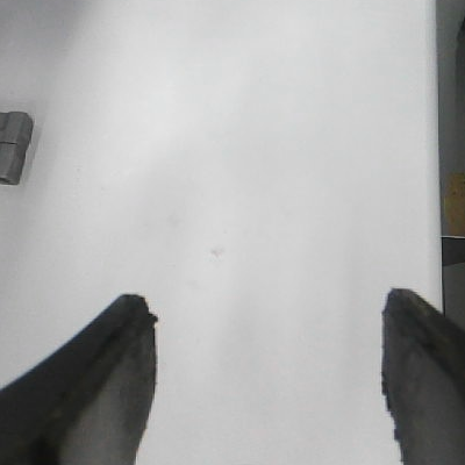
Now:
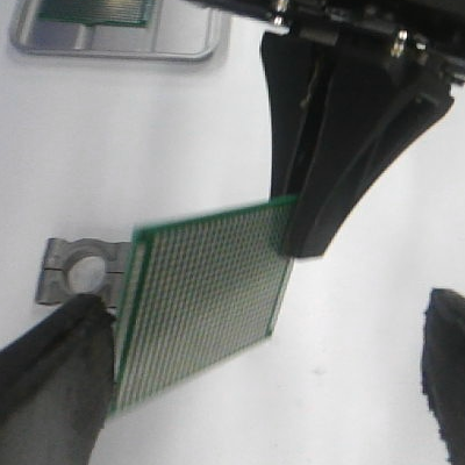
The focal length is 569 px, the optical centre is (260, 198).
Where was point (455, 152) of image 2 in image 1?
[378, 38]
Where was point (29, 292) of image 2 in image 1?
out of view
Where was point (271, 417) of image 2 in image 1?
[163, 294]
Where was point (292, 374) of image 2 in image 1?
[188, 252]
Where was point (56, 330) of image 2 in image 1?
on the gripper
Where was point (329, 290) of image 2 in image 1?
[235, 170]
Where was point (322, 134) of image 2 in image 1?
out of view
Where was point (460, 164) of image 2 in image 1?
[383, 50]
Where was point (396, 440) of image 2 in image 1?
[292, 317]
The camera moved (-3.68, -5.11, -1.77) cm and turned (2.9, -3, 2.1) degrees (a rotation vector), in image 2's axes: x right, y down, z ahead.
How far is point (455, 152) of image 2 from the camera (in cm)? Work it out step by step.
Same point in image 1: (378, 38)
Lens distortion: small
Corrected for the turn = (378, 38) rotated by (-2.9, 3, -2.1) degrees = (402, 62)
Disparity in y = 62 - 152 = -90 px
Pixels from centre = 62 - 198 = -136 px
Depth = (focal length × move down - pixels from centre × move ahead) / disparity = (569 × (-5.11) - (-136) × (-1.77)) / (-90) = (-2907.59 - 240.72) / (-90) = -3148.31 / (-90) = 35.0 cm
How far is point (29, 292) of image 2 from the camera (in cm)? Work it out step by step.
Same point in image 1: out of view, so can't triangulate
Depth ≈ 33.0 cm
